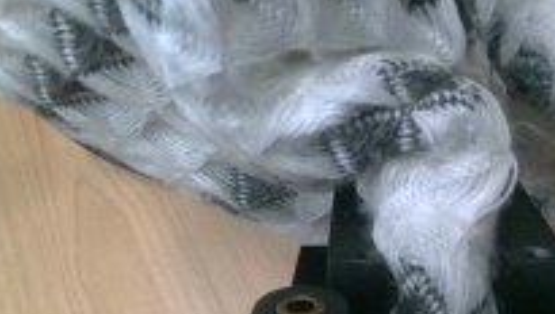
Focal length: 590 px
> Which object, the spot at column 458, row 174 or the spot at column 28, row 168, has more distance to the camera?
the spot at column 28, row 168
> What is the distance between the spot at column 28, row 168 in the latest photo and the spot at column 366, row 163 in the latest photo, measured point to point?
16.8 centimeters
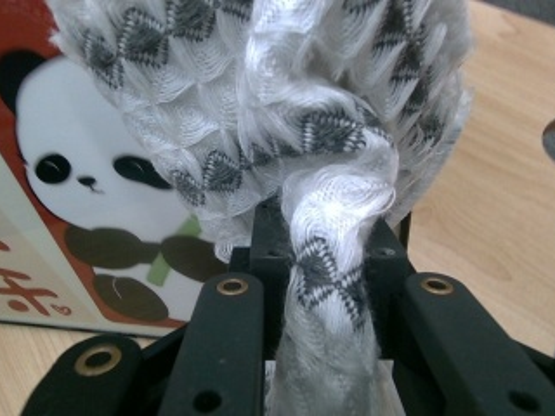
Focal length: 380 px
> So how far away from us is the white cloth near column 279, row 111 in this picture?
7.5 centimeters
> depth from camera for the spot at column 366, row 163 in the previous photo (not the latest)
8.0 centimeters
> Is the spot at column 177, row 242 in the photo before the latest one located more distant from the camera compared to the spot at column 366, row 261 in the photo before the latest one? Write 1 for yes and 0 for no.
1
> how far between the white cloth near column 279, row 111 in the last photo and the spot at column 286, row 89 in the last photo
0.5 centimeters
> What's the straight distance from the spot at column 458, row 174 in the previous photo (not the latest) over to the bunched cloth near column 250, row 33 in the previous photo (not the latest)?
3.2 centimeters
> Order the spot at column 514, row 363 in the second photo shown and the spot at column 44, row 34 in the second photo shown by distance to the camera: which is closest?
the spot at column 514, row 363 in the second photo shown
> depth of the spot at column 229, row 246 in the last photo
11.0 centimeters
